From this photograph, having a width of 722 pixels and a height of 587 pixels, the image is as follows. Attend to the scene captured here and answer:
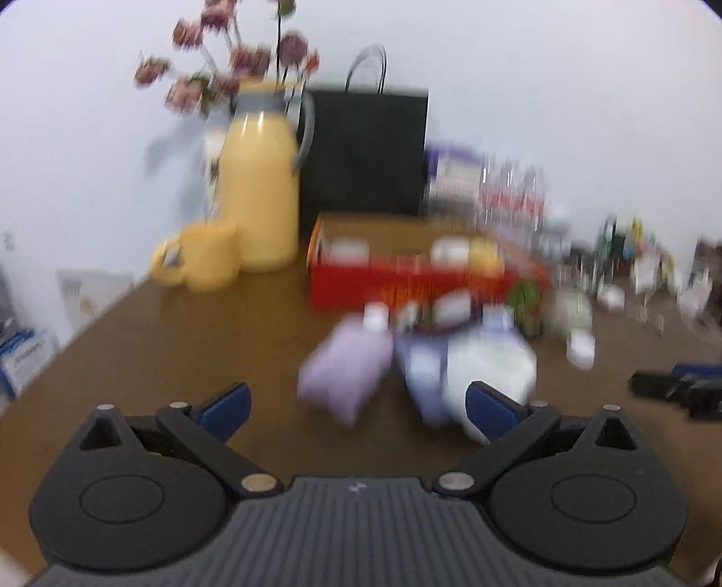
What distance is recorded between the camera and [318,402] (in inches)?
11.07

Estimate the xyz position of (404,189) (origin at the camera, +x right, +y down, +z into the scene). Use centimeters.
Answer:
(8.8, -21.8, 62.8)

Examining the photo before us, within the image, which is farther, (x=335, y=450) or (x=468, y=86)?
(x=468, y=86)

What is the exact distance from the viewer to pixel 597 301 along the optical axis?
0.518 meters

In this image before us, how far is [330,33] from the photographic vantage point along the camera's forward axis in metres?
0.571

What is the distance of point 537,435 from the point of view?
0.074m

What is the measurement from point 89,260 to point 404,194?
3.252 feet

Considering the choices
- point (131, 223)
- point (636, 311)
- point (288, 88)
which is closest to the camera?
point (288, 88)

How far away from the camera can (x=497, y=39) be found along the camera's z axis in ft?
1.808

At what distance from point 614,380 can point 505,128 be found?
59.7cm

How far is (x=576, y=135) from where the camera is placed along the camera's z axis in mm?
636

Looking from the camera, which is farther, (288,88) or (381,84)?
(381,84)

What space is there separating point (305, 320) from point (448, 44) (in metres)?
0.672

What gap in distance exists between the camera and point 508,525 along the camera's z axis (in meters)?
0.045

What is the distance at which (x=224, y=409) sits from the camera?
4.42 inches

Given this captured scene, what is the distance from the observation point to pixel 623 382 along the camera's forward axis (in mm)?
310

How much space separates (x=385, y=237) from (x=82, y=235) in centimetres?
95.6

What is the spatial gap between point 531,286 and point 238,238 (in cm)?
43.0

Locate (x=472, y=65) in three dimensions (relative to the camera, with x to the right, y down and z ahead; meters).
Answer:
(0.253, -0.530, 0.590)

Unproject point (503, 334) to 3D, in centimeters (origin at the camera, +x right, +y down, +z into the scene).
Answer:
(15.3, 3.5, 33.5)

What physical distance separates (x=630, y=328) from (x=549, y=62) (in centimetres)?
63.2

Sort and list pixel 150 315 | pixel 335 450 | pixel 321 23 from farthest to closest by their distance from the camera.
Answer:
pixel 321 23
pixel 150 315
pixel 335 450

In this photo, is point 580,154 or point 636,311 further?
point 580,154
